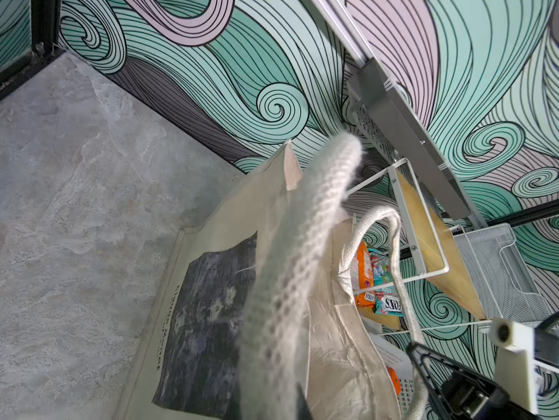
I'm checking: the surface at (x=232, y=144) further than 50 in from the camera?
no
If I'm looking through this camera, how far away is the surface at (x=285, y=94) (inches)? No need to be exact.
about 21 in
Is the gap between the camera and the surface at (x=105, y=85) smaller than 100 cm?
yes
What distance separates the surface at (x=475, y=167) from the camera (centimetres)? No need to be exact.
about 68 cm
